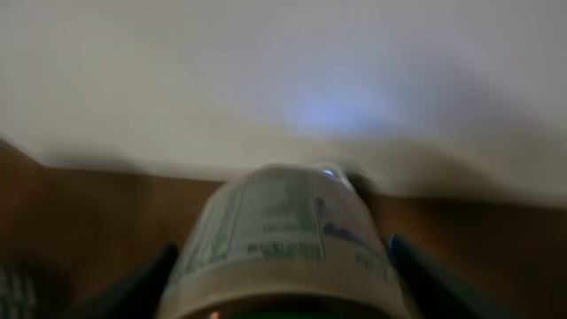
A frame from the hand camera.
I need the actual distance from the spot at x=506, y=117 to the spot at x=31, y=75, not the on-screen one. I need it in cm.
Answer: I get 61.4 cm.
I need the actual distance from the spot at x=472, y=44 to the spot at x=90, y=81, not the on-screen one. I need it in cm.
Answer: I get 45.3 cm.
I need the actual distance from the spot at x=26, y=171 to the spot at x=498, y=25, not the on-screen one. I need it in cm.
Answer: I get 96.2 cm.
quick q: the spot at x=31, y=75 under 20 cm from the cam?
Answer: No.
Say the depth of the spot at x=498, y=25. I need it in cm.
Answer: Somewhere near 20.4 cm.
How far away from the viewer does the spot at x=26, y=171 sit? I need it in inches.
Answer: I'd estimate 28.4 in.
